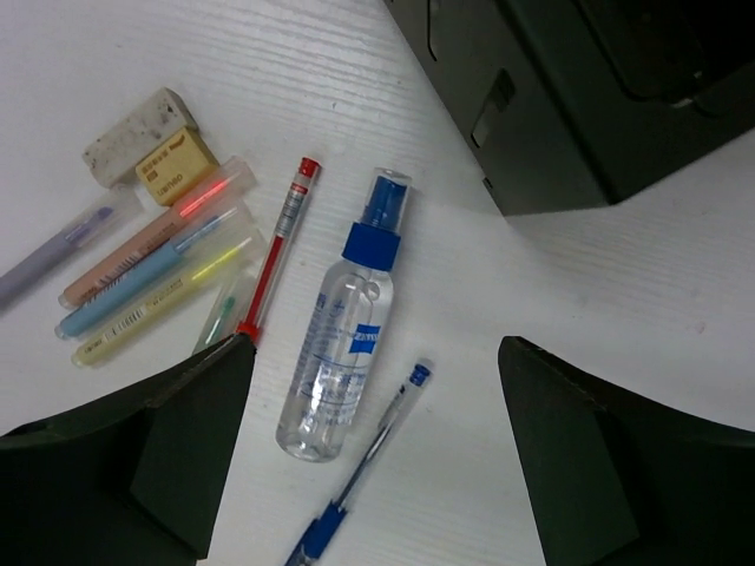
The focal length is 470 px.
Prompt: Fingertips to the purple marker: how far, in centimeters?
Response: 15.9

